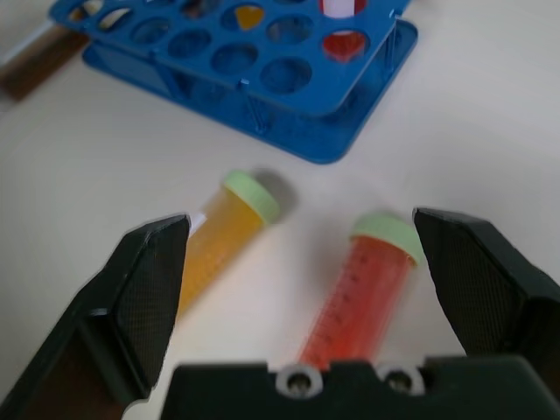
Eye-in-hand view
- range to the spot at pixel x=140, y=361 (cm): 6.7
- estimated depth of the spot at pixel x=212, y=223 (cm): 17.3
- more distant of the spot at pixel x=192, y=169 / the spot at pixel x=379, y=323: spot at pixel x=192, y=169
- the spot at pixel x=318, y=241 distance from viewpoint (cm): 18.6
- the spot at pixel x=209, y=93 depth value (cm): 24.2
- camera range to the spot at pixel x=509, y=269 (cm): 6.5
- straight-line distance the spot at pixel x=509, y=269 to the spot at pixel x=140, y=361 (cm): 7.3
- Euclidean distance the spot at pixel x=212, y=223 to the spot at pixel x=209, y=93 (cm): 11.4
